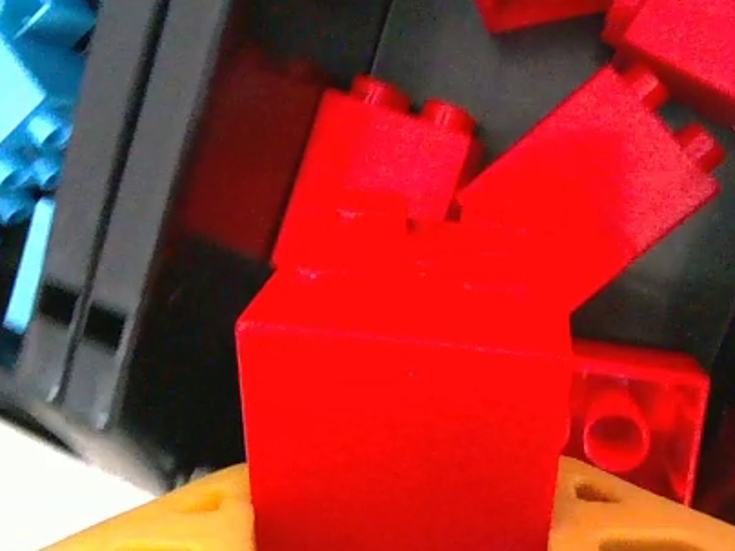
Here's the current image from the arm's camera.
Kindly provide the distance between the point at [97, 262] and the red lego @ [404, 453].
6.5 cm
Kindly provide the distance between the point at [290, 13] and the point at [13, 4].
9.4 cm
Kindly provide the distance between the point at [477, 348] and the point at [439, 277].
1.6 cm
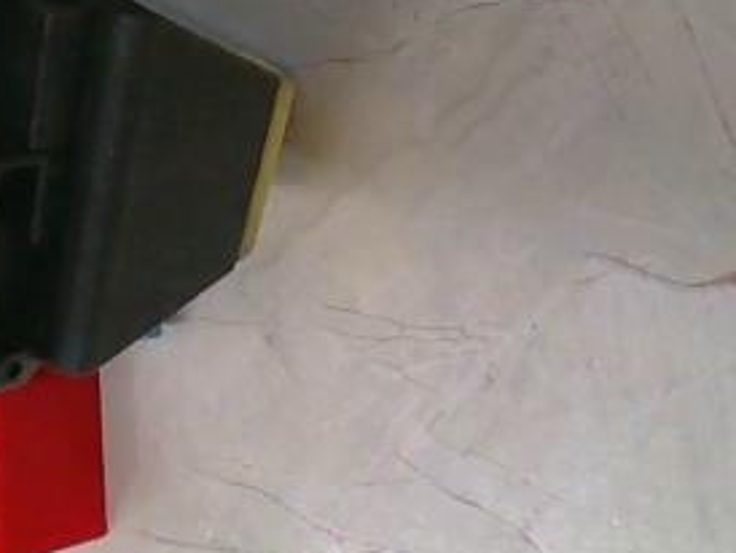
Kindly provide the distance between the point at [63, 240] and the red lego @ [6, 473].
8.8 cm
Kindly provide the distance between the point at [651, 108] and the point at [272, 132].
6.2 cm
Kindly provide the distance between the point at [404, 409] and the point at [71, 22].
9.9 cm
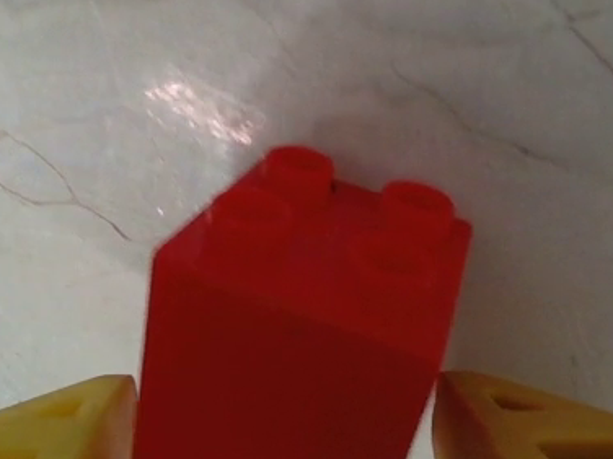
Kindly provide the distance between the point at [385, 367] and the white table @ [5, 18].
8.1 cm
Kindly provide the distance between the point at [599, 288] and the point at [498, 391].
1.9 cm
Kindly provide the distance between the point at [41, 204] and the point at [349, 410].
7.2 cm
